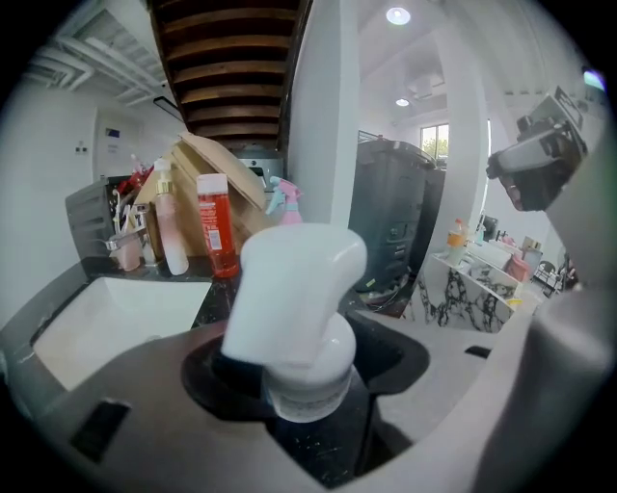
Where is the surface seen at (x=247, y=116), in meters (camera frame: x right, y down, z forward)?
(-0.737, -1.603, 1.393)

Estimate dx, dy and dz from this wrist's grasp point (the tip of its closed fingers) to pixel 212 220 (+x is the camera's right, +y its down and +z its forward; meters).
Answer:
(-0.183, -0.098, 0.133)

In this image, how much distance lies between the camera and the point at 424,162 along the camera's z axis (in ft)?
2.164

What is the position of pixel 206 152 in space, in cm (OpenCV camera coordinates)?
(-22.0, -20.3, 25.4)

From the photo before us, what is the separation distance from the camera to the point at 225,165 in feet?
1.017

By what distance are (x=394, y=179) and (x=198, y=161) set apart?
87.2 centimetres

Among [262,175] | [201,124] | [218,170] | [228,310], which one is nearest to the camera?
[228,310]

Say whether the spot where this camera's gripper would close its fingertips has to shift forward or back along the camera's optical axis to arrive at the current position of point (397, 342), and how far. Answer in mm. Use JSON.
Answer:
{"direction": "back", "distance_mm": 60}

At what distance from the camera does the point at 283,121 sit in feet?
5.444

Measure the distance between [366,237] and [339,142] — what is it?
534mm

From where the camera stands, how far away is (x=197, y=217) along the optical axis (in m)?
0.320

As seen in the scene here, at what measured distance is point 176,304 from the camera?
21.9 centimetres

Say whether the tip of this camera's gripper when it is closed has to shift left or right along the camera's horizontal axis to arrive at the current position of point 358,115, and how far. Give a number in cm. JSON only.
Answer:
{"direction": "right", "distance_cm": 21.7}

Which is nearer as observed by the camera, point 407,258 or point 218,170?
point 218,170

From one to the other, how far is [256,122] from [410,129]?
443.4 centimetres

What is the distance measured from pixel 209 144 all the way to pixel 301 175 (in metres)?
0.991

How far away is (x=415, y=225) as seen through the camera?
2.862 feet

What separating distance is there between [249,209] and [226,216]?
12.0 centimetres

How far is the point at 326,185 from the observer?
0.677 meters

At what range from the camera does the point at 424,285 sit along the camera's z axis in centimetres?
61.0

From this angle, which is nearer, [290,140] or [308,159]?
[308,159]

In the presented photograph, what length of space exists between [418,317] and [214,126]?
9.620 feet

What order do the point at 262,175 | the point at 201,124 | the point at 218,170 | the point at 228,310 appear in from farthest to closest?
the point at 201,124 > the point at 262,175 > the point at 218,170 > the point at 228,310

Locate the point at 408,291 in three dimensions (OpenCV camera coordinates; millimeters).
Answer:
(852, 400, 1033)

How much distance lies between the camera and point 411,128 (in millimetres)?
3103

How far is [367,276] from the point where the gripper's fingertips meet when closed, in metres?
0.859

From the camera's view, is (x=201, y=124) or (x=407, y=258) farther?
(x=201, y=124)
